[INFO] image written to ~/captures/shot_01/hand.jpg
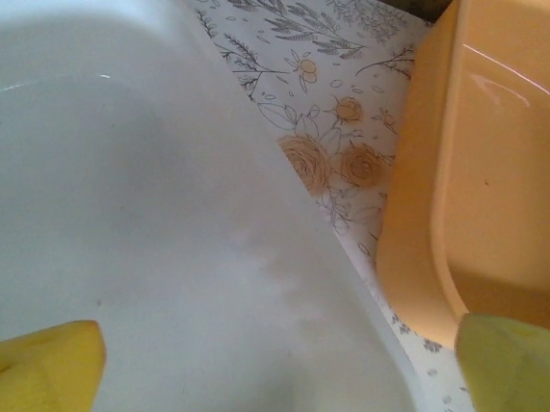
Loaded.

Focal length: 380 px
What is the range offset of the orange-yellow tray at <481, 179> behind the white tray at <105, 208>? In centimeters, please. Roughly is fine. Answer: Just about 7 centimeters.
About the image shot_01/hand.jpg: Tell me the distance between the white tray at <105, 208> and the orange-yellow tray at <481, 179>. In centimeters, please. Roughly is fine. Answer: Best guess: 23 centimeters.
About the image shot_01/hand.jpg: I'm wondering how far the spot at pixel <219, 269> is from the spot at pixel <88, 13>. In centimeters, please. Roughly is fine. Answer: About 13 centimeters.
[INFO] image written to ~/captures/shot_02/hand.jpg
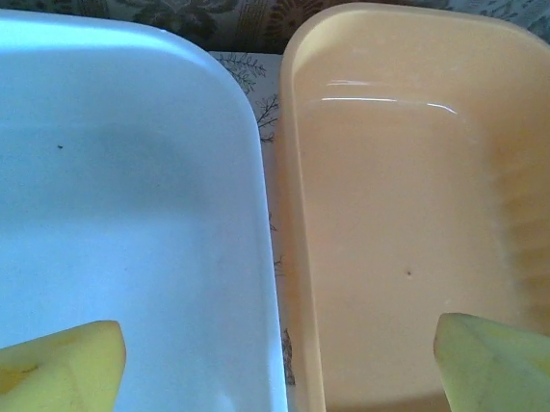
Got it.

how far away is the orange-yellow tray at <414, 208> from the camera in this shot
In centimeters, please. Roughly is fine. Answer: Looks like 22 centimeters.
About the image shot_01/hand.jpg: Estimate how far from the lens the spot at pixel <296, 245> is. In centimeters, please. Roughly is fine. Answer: The depth is 20 centimeters.
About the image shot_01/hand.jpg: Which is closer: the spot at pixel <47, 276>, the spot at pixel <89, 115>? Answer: Going with the spot at pixel <47, 276>.
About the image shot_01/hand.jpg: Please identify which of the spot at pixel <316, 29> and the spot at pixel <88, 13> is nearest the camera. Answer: The spot at pixel <88, 13>, I think.
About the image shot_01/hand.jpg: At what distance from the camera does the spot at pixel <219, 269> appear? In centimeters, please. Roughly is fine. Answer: Approximately 18 centimeters.
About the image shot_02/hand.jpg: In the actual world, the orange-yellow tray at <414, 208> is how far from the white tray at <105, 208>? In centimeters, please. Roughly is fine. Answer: Around 17 centimeters, point to point.
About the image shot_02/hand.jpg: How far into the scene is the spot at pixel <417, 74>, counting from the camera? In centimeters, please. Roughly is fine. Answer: It's about 22 centimeters away.
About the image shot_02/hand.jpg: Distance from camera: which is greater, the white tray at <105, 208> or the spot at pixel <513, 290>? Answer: Looks like the spot at pixel <513, 290>.
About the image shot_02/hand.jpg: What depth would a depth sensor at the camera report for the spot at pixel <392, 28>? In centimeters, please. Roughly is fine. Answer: 19 centimeters or so.
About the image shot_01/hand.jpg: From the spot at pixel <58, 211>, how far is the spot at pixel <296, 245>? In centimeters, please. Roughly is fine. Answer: Roughly 12 centimeters in a straight line.
